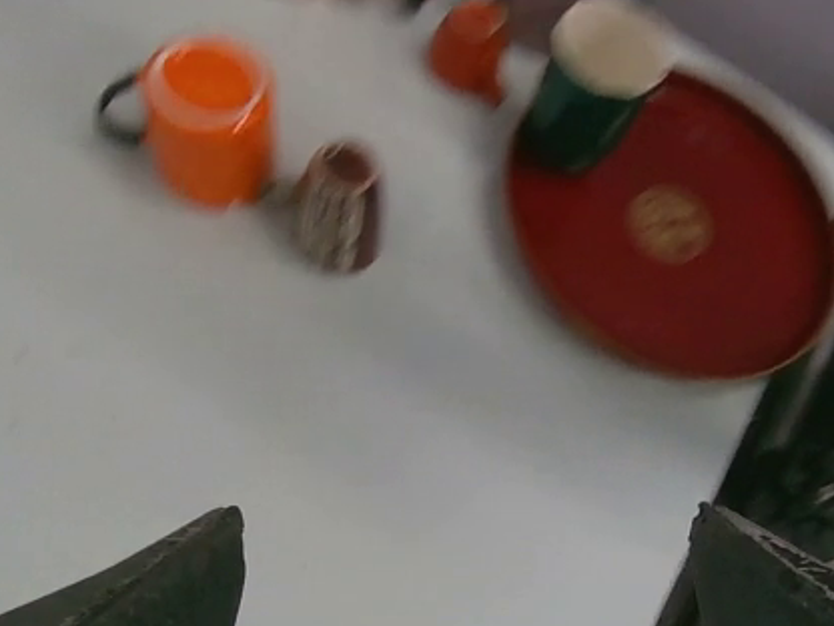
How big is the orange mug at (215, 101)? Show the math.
True span ≈ 10.5 cm
Edges: (159, 171), (255, 53)
Apparent span = sqrt((255 - 159)^2 + (171 - 53)^2) = 152 px
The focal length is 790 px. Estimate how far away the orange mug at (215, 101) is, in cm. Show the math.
Depth = focal length * true span / apparent span = 790 * 10.5 / 152 = 54.6 cm
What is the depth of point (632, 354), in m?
0.582
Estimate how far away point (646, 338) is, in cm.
61.1
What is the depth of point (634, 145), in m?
0.669
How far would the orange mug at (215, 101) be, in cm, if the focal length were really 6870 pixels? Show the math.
Depth = focal length * true span / apparent span = 6870 * 10.5 / 152 = 474.6 cm
